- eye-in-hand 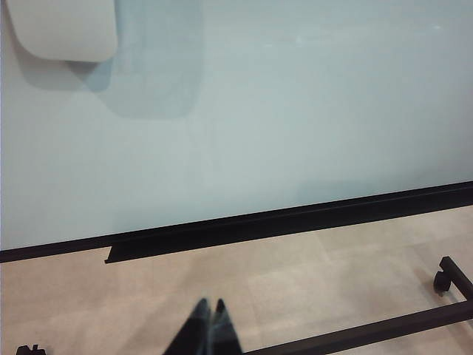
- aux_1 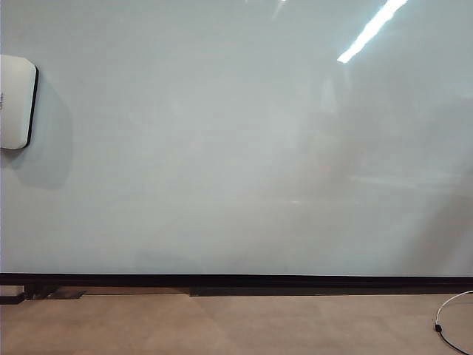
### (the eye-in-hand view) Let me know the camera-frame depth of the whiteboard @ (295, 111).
Roughly 31.9 centimeters from the viewpoint.

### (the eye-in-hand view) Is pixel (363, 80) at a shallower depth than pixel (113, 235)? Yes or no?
yes

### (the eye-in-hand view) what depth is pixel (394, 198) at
Around 41.3 centimeters.

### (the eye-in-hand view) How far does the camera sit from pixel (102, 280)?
Looks like 33.1 centimeters.

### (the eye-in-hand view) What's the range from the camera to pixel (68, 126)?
The depth is 28.2 centimeters.

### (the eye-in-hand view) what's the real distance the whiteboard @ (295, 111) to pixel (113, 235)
About 23.3 centimeters.

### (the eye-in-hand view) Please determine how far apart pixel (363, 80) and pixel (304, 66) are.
approx 6.2 centimeters

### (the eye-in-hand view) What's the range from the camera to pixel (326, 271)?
About 32.8 centimeters.

